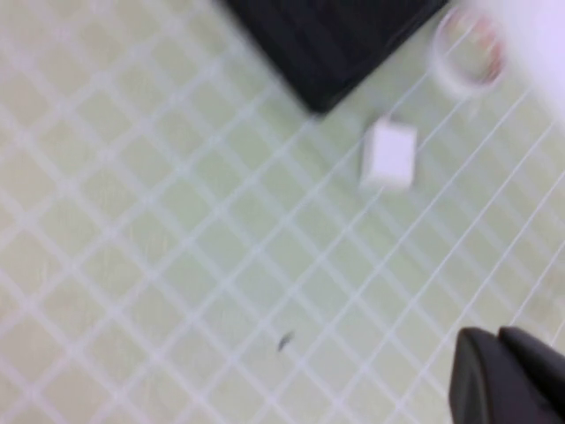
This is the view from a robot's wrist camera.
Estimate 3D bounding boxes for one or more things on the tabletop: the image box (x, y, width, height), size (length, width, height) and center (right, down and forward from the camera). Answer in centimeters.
- white box: [361, 117, 57, 74], [6.2, 4.8, 2.7], [10.1, -5.4, 52.5] cm

